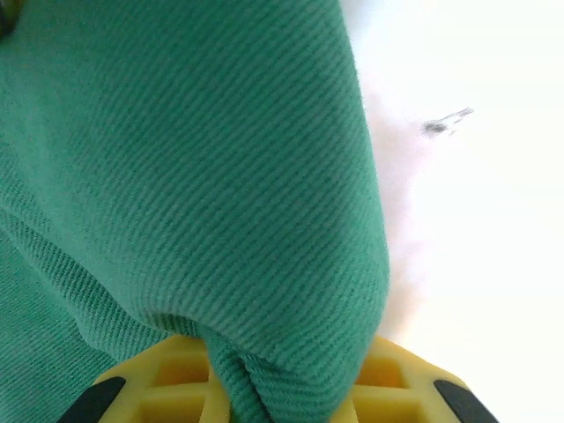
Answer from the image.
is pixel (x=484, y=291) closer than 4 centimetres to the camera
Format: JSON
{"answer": false}
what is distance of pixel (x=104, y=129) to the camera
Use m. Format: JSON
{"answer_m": 0.068}
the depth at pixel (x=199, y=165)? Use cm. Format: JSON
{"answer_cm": 6.1}
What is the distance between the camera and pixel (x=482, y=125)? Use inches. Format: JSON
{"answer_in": 3.4}
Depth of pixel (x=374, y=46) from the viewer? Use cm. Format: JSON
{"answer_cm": 8.9}
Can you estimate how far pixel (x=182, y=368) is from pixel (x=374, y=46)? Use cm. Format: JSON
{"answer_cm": 9.0}
